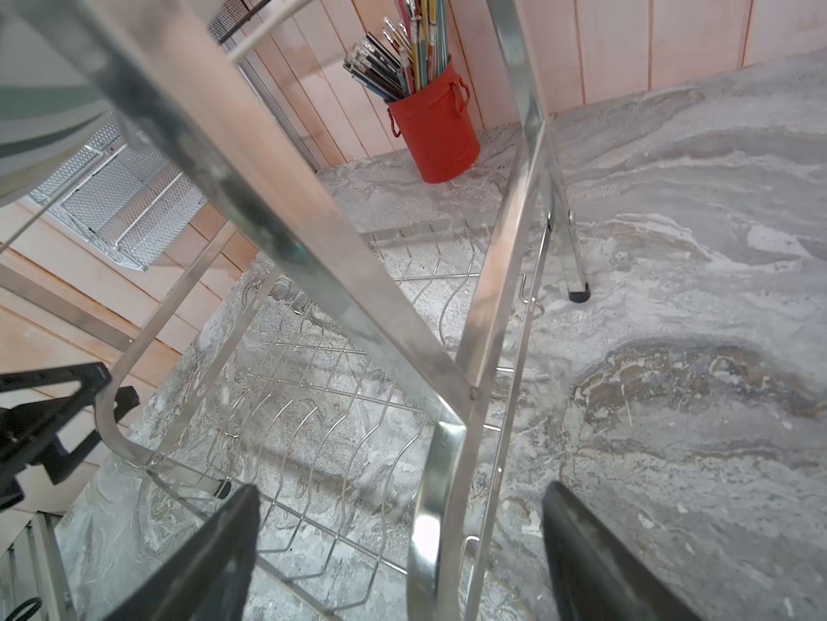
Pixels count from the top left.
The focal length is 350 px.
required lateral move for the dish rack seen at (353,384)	left
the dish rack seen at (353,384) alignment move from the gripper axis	left: 4.4 cm / down: 14.0 cm
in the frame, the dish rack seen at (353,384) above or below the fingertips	above
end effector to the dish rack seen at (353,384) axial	22.1 cm
